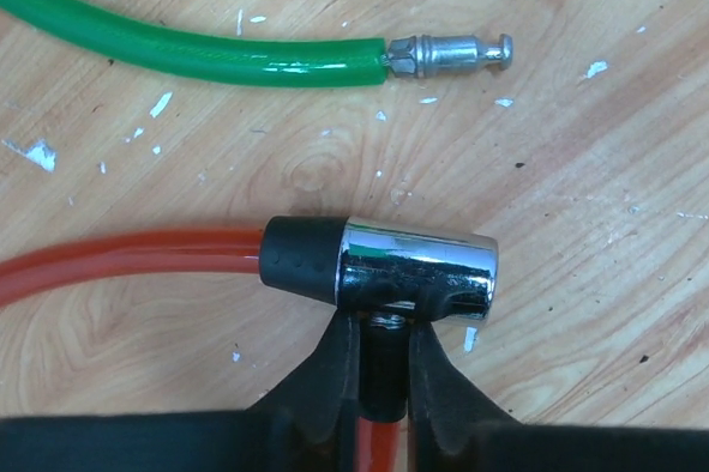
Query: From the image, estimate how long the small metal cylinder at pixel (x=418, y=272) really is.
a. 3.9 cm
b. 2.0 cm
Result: a
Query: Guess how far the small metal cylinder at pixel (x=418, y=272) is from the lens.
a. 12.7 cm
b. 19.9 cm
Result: a
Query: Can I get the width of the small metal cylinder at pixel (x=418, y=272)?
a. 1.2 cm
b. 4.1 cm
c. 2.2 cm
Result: c
